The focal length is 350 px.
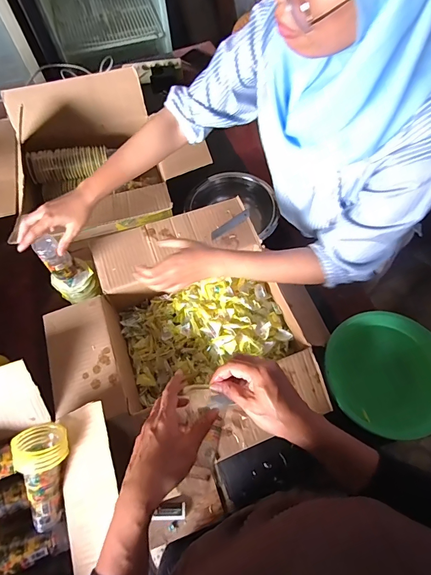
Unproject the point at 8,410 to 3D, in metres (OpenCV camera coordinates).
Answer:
(-0.337, 0.200, 0.573)

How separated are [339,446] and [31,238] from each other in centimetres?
55.2

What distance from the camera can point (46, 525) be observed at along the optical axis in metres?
0.539

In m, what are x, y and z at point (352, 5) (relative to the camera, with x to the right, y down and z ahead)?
(0.122, -0.250, 0.313)

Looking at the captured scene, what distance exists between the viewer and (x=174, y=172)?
81.8cm

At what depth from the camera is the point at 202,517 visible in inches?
24.64

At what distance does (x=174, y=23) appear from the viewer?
1.231m

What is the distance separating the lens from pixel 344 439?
400mm

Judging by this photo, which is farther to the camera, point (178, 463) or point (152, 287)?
point (152, 287)

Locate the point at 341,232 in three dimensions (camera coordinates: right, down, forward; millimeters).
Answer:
(187, -82, 522)

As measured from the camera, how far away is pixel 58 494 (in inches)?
21.37

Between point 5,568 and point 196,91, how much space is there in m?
0.782

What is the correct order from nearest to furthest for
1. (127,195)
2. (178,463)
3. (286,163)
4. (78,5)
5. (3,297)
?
(178,463), (286,163), (127,195), (3,297), (78,5)

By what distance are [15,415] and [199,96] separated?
23.67 inches

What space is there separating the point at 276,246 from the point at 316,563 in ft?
2.148

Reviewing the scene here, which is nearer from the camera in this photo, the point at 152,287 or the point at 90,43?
the point at 152,287

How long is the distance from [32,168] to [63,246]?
357 millimetres

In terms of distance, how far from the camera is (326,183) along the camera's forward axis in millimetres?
551

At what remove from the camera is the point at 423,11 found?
327 millimetres

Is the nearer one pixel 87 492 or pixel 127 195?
pixel 87 492

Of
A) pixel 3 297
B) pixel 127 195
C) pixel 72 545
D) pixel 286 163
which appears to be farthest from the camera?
pixel 3 297

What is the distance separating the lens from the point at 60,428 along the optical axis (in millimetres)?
546

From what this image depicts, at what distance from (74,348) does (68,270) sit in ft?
0.482
